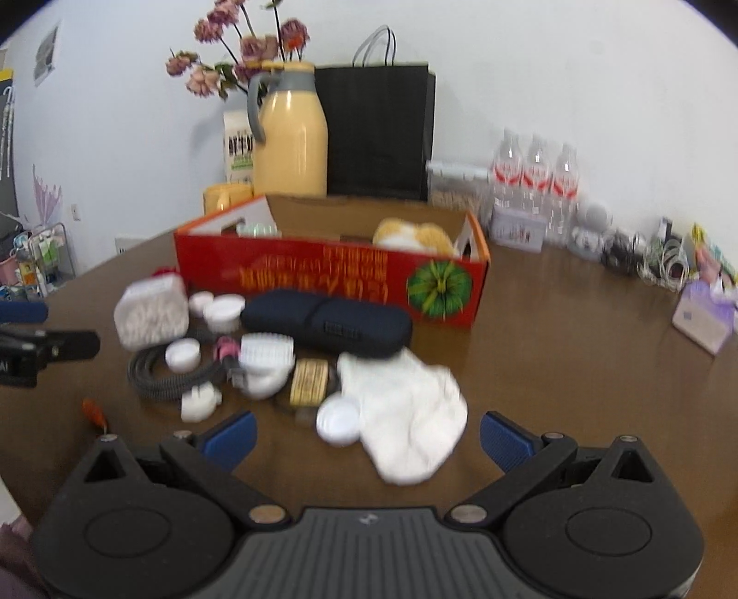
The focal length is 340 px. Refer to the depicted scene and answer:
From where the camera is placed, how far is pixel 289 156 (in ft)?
1.70

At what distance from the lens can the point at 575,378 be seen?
0.26m

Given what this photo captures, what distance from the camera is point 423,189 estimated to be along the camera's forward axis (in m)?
0.61

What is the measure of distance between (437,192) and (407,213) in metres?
0.15

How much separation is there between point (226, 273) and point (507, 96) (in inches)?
25.50

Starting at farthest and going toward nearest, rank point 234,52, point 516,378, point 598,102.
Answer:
point 234,52 > point 598,102 > point 516,378

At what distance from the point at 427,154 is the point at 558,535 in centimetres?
68.2

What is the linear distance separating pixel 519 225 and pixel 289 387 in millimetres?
522

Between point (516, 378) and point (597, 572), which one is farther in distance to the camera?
point (516, 378)

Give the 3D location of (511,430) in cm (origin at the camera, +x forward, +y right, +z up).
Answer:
(10.9, 4.9, -3.4)

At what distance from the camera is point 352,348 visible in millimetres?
248

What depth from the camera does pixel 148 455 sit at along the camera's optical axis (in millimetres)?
75

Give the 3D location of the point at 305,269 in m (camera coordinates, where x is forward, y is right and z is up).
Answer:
(0.314, -0.060, 0.059)

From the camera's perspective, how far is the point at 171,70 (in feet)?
1.69

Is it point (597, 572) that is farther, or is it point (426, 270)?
point (426, 270)

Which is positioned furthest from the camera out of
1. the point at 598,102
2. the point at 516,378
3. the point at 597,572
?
the point at 598,102

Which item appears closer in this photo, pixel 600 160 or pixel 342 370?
pixel 342 370

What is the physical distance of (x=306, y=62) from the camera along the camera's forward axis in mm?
457

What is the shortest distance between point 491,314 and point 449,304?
71 mm

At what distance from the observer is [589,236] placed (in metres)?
0.59

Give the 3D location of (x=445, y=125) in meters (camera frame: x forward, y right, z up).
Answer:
(0.624, 0.163, 0.442)

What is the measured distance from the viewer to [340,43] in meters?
0.57

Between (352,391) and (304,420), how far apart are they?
1.43 inches
